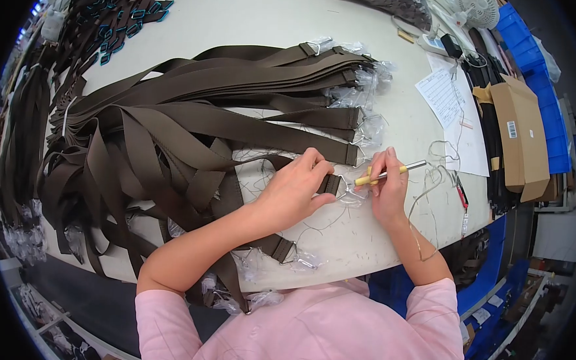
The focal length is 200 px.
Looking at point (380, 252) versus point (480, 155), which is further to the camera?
point (480, 155)

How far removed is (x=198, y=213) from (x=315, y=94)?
0.955 ft

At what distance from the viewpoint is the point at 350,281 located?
431 millimetres

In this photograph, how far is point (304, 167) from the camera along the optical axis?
28.1cm

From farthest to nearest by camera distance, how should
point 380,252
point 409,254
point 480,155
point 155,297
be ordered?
point 480,155
point 380,252
point 409,254
point 155,297

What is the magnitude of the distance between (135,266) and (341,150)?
1.503 feet

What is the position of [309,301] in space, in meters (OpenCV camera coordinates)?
(0.037, 0.217, 0.309)

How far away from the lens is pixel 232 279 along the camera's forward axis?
0.983 feet

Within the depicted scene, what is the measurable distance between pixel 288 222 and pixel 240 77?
262 mm

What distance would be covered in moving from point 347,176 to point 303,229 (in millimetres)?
120

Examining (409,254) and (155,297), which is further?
(409,254)

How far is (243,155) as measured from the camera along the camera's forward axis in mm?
339

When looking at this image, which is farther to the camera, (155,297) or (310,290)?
(310,290)

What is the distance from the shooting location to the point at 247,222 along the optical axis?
24.5 cm

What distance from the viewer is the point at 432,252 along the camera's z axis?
29.7 centimetres

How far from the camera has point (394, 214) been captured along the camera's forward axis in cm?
28.4

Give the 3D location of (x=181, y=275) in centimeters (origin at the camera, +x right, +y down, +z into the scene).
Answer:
(-15.9, 14.2, 24.5)

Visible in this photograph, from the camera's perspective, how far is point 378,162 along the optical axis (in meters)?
0.285

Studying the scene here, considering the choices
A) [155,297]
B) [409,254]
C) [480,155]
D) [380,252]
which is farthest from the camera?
[480,155]

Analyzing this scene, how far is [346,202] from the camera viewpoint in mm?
342

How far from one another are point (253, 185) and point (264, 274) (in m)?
0.155

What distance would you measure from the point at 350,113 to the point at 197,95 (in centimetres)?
26.9

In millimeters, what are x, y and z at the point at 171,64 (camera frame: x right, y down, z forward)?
(-244, -237, 316)
